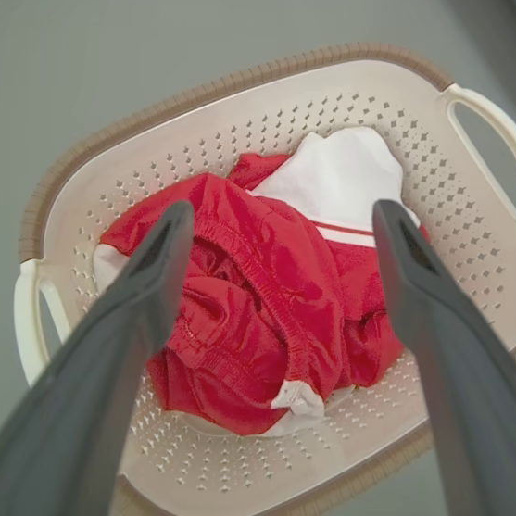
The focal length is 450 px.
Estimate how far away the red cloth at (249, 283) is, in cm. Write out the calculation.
True size ≈ 16.5 cm
Edge pixels: (204, 174), (290, 381)
Apparent size = √((290 − 204)² + (381 − 174)²) = 224 px
Distance from the camera = focal length × true size / apparent size = 450 × 16.5 / 224 = 33.1 cm
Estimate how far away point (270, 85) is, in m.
0.322
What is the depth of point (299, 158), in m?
0.382
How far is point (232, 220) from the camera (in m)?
0.334
